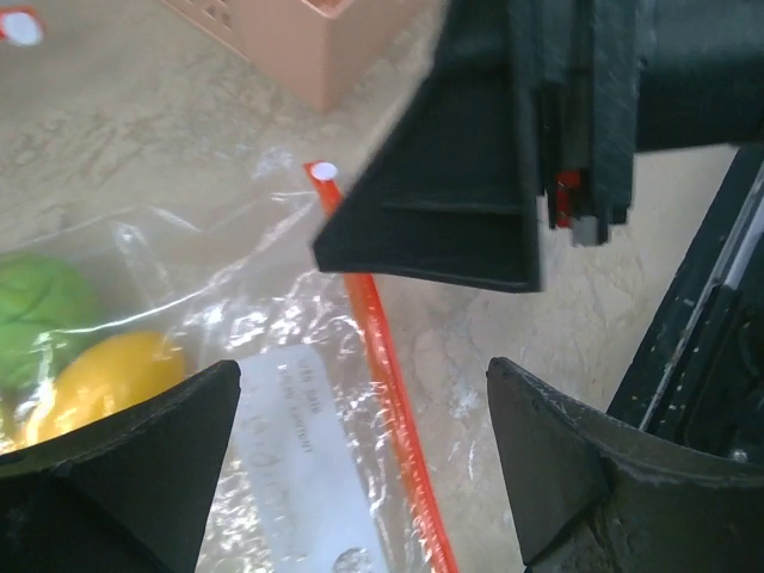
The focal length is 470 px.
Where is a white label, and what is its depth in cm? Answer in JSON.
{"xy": [319, 528], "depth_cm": 23.2}
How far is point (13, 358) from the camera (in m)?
0.214
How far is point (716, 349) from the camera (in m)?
0.333
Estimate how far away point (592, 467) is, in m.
0.077
